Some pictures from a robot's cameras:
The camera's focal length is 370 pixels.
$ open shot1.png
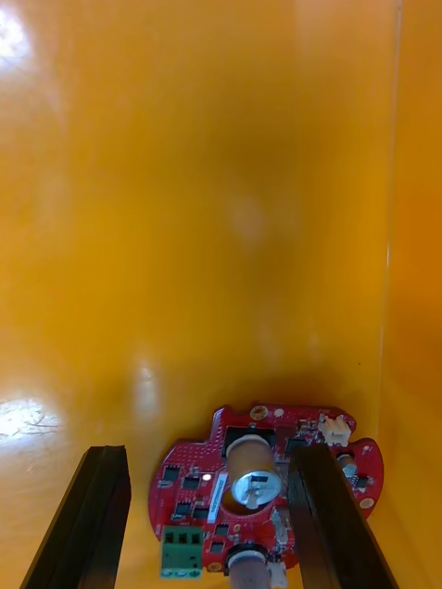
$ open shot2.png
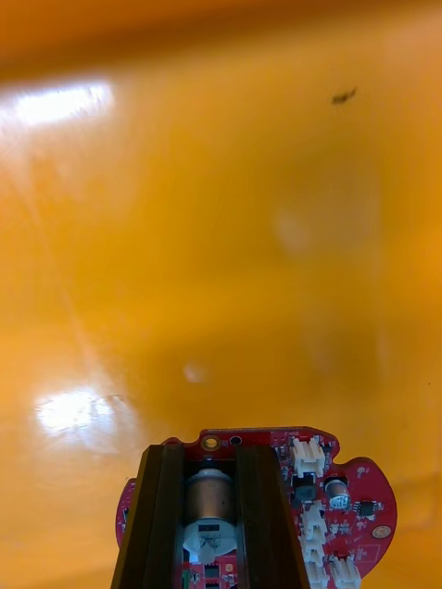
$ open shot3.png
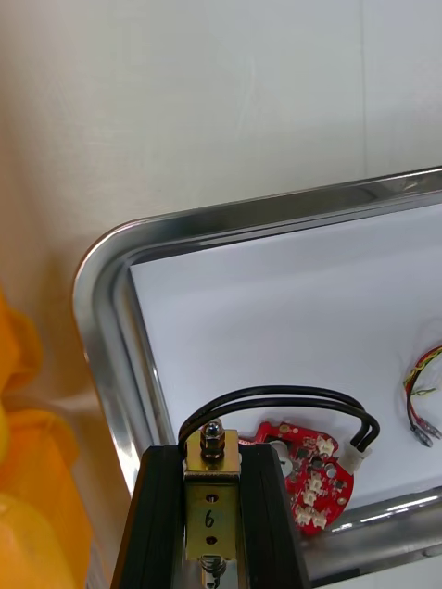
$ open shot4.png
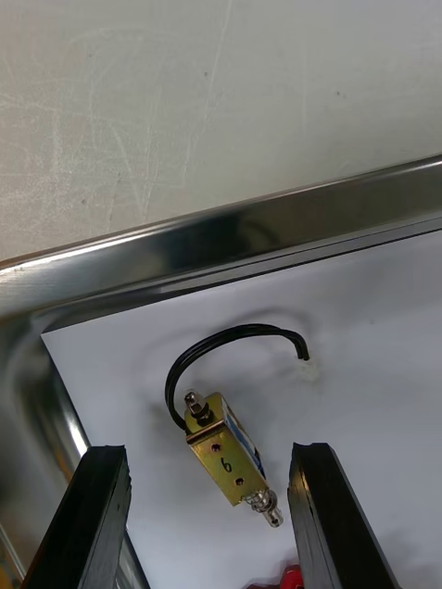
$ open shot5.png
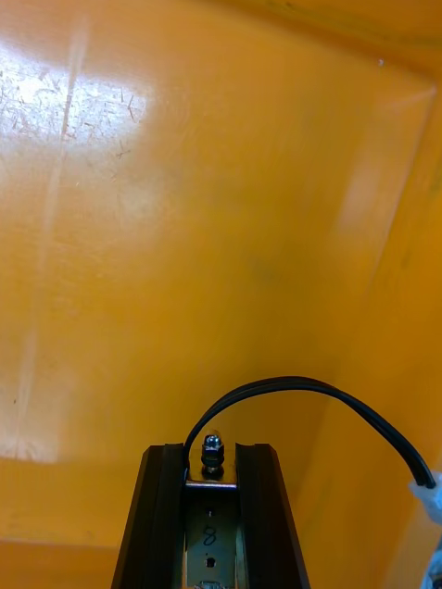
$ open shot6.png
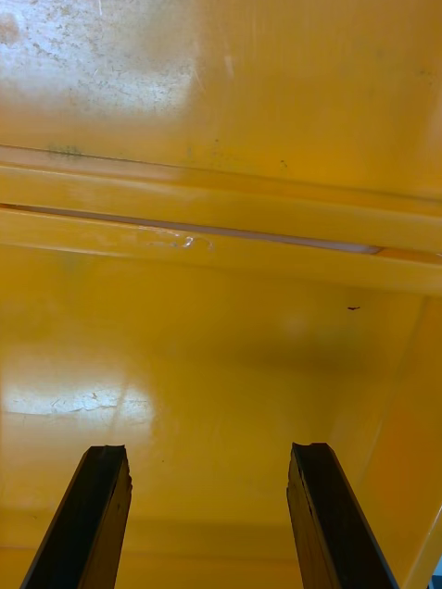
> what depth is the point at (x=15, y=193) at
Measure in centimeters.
13.8 centimeters
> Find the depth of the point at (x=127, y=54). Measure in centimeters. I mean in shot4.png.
9.5 centimeters
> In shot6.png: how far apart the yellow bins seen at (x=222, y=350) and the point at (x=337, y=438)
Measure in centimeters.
11.6 centimeters
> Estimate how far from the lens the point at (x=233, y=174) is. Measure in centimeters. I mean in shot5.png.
15.6 centimeters
